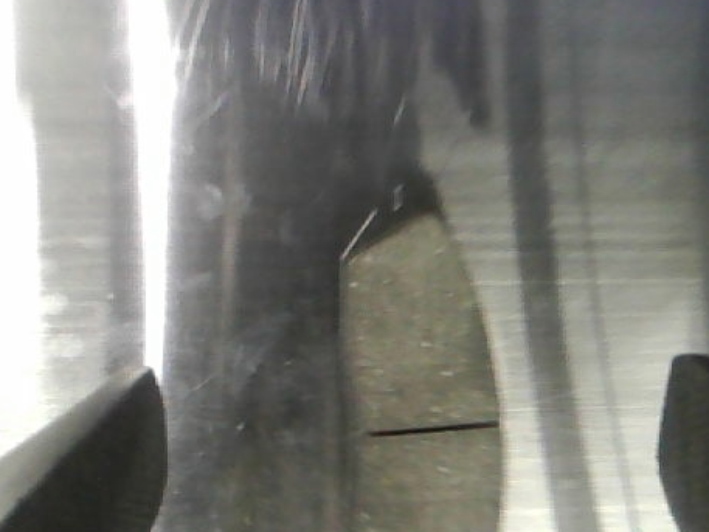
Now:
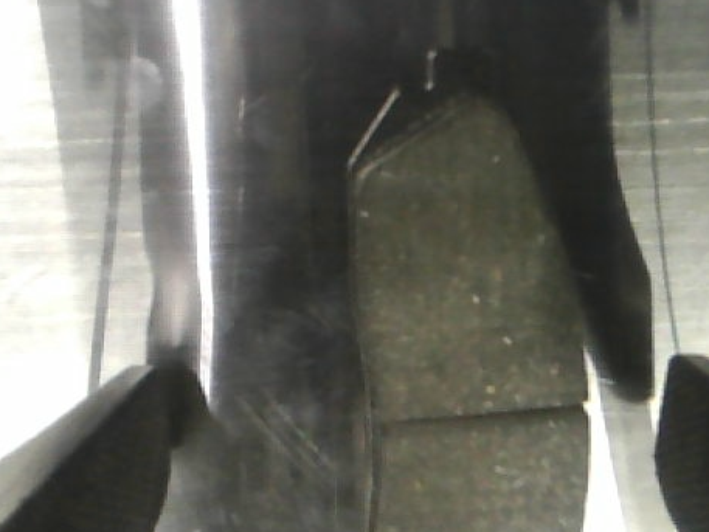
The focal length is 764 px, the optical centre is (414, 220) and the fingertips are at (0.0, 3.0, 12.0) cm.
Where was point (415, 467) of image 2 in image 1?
[383, 466]
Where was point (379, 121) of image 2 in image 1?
[364, 229]
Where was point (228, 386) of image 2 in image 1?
[249, 415]
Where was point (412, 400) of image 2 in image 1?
[382, 416]
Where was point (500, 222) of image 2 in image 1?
[442, 292]
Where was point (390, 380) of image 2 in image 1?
[367, 401]
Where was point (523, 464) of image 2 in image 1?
[458, 465]
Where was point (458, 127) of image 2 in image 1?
[415, 231]
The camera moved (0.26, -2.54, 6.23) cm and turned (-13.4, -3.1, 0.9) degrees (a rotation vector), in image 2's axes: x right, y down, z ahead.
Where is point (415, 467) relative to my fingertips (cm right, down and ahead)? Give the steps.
Match in image 1: (383, 466)
Lens distortion: small
With the camera's turn undone = (383, 466) rotated by (13.4, 3.1, -0.9) degrees = (427, 279)
Parallax in y = 279 − 467 = -188 px
Pixels from centre = 279 − 220 = 59 px
Depth = (focal length × move down − pixels from centre × move ahead) / parallax = (764 × (-2.54) − 59 × 6.23) / (-188) = (-1940.56 − 367.57) / (-188) = -2308.13 / (-188) = 12.3 cm
Right of the camera = (x − centre x) × depth / focal length = (415 − 414) × 12.3 / 764 = 0.0 cm
Down from the camera = (y − centre y) × depth / focal length = (467 − 220) × 12.3 / 764 = 4.0 cm
From the fingertips = (right, down, depth) − fingertips = (0.0, 4.0, 12.3) − (0.0, 3.0, 12.0) = (0.0, 1.0, 0.3) cm
Between the fingers? yes
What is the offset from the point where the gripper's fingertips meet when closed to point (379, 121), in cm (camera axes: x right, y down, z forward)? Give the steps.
Match in image 1: (364, 229)
Lens distortion: small
With the camera's turn undone = (364, 229) rotated by (13.4, 3.1, -0.9) degrees = (404, 48)
Parallax in y = 48 − 121 = -73 px
Pixels from centre = 48 − 220 = -172 px
Depth = (focal length × move down − pixels from centre × move ahead) / parallax = (764 × (-2.54) − (-172) × 6.23) / (-73) = (-1940.56 − (-1071.56)) / (-73) = -869 / (-73) = 11.9 cm
Right of the camera = (x − centre x) × depth / focal length = (379 − 414) × 11.9 / 764 = -0.5 cm
Down from the camera = (y − centre y) × depth / focal length = (121 − 220) × 11.9 / 764 = -1.5 cm
From the fingertips = (right, down, depth) − fingertips = (-0.5, -1.5, 11.9) − (0.0, 3.0, 12.0) = (-0.5, -4.5, -0.1) cm
Between the fingers? no
